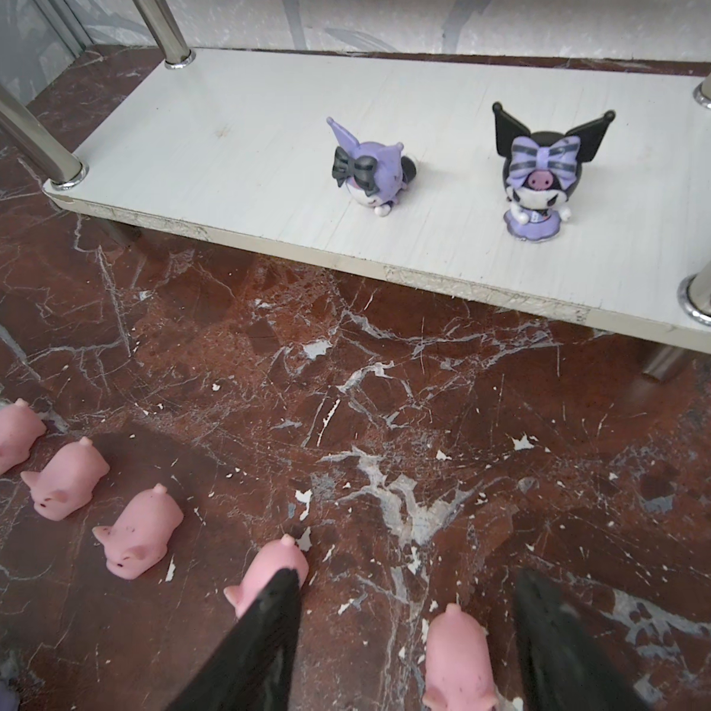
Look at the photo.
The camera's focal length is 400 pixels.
- Should I advise someone starting from the figurine at (544, 156) to search to the right in the image for the tiny pink plastic pig at (134, 539)?
1) yes
2) no
- 2
- Pulling the figurine at (544, 156) to centre it in the picture: is the leading edge its right or left side?
1) left
2) right
- 1
- If the image gets a direction arrow showing which way the tiny pink plastic pig at (134, 539) must move to reach the gripper, does it point left or right?
1) right
2) left
- 1
